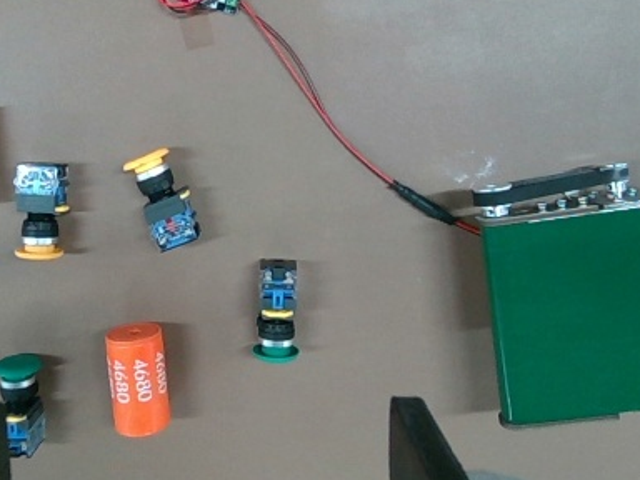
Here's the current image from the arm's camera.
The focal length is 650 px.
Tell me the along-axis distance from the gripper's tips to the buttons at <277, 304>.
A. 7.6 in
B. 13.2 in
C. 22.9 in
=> B.
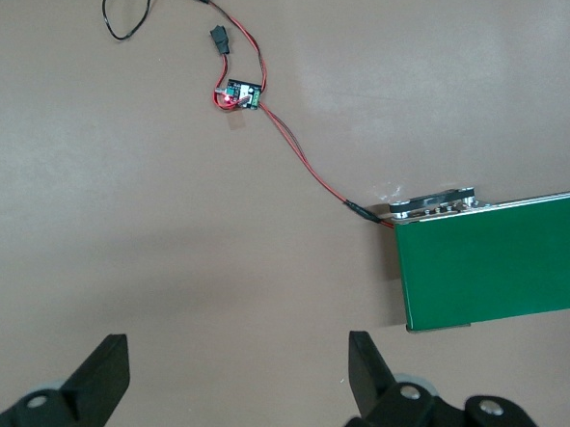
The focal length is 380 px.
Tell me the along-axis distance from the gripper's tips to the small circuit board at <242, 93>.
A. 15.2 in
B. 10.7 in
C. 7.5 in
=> A.
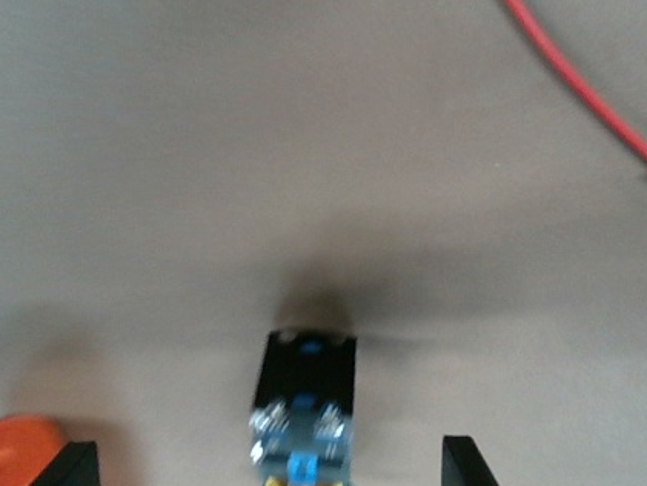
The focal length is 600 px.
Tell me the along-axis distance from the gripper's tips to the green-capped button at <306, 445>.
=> 0.3 in
